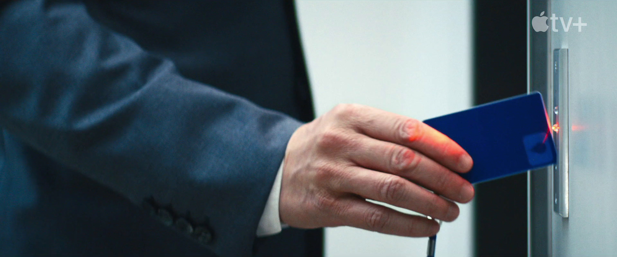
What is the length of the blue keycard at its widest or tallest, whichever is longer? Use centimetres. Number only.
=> 9
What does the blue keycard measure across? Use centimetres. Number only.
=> 5
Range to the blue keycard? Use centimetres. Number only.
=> 48
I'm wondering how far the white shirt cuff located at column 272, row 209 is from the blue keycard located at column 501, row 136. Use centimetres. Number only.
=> 19
